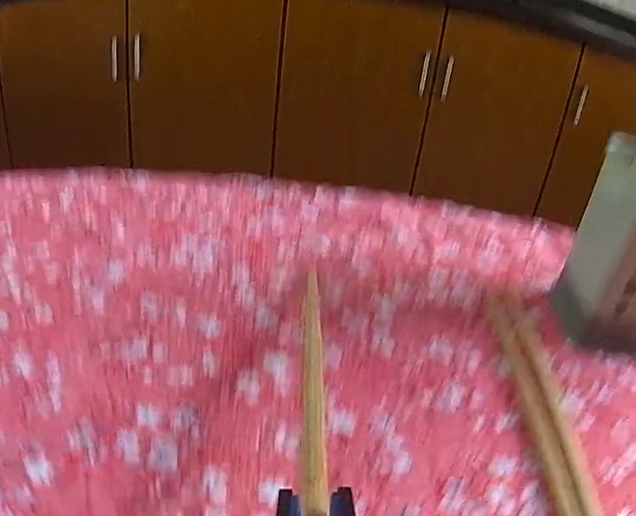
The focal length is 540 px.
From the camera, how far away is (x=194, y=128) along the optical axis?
135.5 centimetres

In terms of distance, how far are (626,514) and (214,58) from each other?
1.295 metres

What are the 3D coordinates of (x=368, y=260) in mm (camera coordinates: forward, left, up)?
(317, -30, -1)

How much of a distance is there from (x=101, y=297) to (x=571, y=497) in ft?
0.797

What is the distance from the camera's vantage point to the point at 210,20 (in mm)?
1205

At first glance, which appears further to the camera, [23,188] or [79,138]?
[79,138]

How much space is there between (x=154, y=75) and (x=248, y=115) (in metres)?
0.266

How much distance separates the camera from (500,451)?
0.205m

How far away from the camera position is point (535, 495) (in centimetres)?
18.7

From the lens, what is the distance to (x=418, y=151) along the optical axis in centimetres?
140.8

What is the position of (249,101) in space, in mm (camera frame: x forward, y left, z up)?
(1323, 170, 406)

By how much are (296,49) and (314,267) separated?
1.089 meters

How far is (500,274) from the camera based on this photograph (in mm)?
324

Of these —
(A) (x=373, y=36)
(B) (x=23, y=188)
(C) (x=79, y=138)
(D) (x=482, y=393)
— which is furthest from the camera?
(C) (x=79, y=138)

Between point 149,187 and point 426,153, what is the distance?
44.88 inches

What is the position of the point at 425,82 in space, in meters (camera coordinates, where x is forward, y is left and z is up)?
(1.302, -0.268, 0.459)

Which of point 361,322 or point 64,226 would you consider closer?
point 361,322

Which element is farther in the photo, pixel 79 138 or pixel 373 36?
pixel 79 138

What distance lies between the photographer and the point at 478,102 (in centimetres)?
132.9

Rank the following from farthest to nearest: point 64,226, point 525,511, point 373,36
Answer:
point 373,36
point 64,226
point 525,511

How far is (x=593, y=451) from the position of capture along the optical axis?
0.689ft

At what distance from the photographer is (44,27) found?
116.8 cm

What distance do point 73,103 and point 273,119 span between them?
536mm
